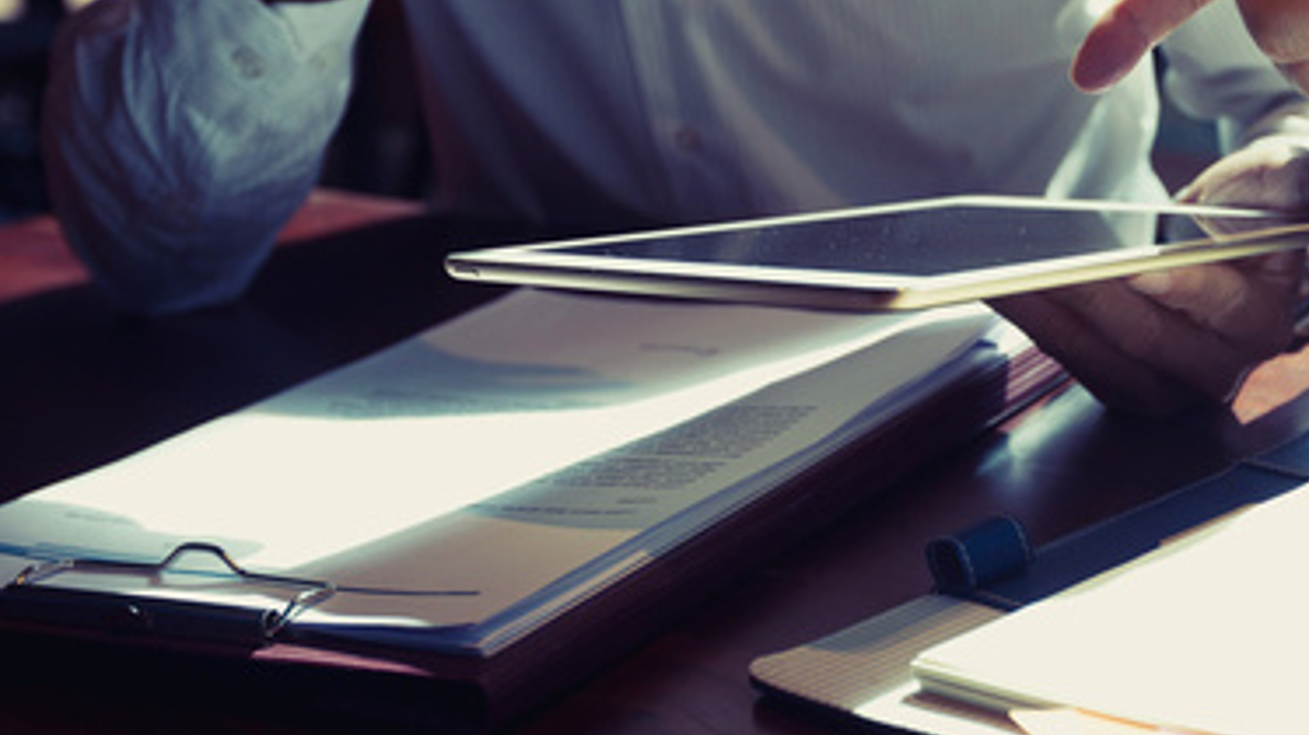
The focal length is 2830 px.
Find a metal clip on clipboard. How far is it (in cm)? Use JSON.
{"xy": [162, 596], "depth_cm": 61.8}
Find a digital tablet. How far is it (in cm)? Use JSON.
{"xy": [908, 253], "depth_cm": 64.8}
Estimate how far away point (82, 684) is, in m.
0.62
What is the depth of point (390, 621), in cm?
60.1
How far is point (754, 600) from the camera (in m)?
0.64
